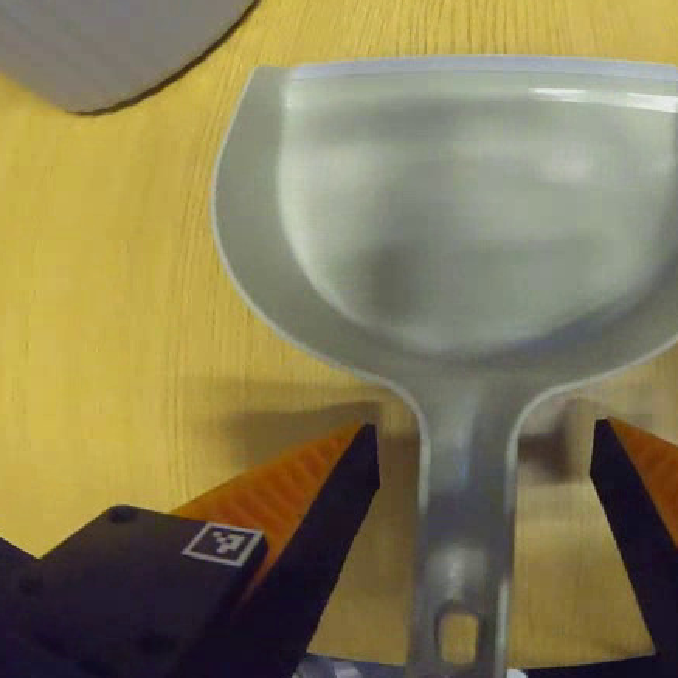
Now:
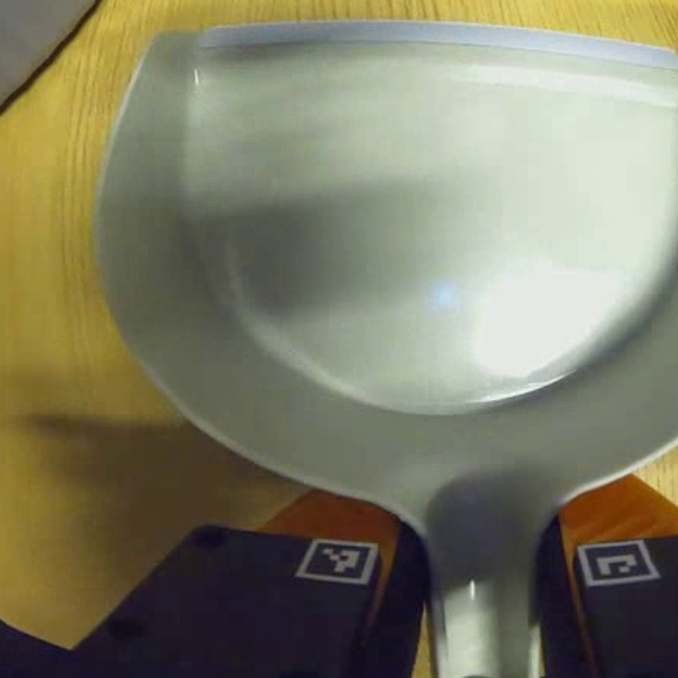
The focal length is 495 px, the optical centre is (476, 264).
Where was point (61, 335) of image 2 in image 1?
[162, 262]
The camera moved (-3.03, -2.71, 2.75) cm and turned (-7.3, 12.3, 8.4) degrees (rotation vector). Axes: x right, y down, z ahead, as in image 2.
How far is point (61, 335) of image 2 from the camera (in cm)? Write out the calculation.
Same point in image 1: (162, 262)
Lens distortion: too large to triangulate
Depth ≈ 12.2 cm
